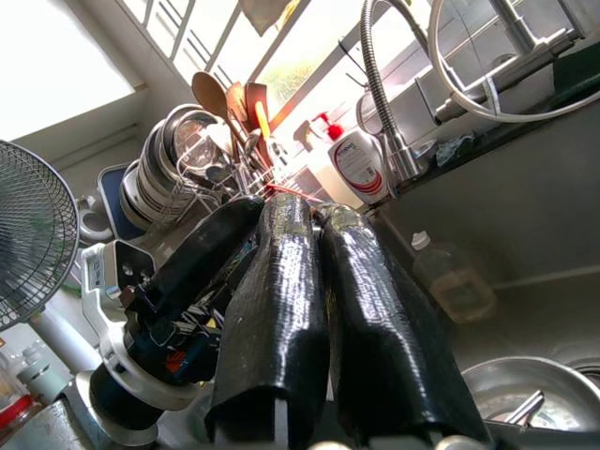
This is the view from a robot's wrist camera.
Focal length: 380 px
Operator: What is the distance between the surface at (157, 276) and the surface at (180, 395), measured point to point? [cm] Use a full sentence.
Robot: The estimated distance from the surface at (180, 395) to the surface at (157, 276) is 6.6 cm.
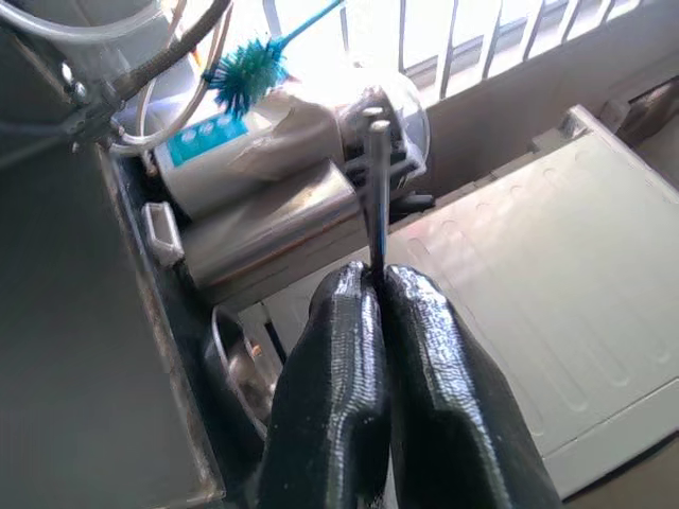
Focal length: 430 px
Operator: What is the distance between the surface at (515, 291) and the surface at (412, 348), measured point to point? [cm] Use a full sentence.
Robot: The estimated distance from the surface at (412, 348) to the surface at (515, 291) is 84.1 cm.
